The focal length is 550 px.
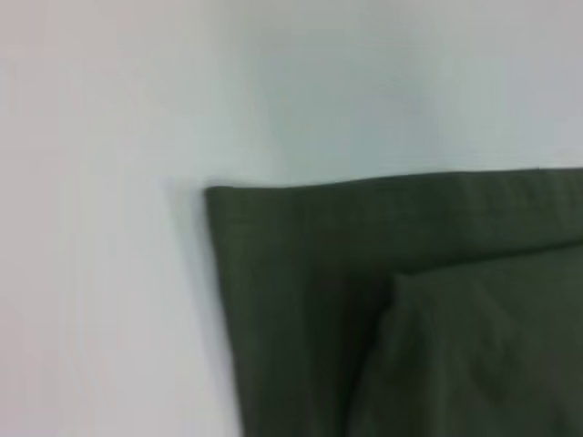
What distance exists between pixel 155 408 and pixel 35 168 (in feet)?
0.311

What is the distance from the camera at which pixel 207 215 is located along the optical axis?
22.2 cm

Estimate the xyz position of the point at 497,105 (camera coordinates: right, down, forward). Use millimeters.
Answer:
(119, -65, 313)

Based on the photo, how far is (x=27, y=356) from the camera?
183 millimetres

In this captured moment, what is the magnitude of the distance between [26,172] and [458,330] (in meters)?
0.183

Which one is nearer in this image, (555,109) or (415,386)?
(415,386)

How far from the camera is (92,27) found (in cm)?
22.4

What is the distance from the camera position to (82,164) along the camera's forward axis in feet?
0.680

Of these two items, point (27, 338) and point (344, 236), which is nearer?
point (27, 338)

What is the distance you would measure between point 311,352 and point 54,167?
12.2cm

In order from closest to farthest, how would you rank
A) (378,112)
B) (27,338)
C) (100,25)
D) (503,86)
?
(27,338) < (100,25) < (378,112) < (503,86)

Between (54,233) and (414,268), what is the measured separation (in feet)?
0.504

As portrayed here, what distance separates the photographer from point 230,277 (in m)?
0.219

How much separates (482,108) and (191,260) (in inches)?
7.39

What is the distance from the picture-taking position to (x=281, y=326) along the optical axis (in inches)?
8.81

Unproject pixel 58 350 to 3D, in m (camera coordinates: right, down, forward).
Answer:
(-0.076, 0.043, 0.187)

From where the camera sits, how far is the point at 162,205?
0.216 m

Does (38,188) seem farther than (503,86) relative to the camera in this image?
No

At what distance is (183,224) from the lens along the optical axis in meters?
0.217

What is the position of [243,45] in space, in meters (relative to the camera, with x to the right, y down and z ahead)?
(-0.019, -0.080, 0.253)

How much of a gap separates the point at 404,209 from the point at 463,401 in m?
0.088

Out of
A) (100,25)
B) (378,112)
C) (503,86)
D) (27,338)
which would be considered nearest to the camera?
(27,338)

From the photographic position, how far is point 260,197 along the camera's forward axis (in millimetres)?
234
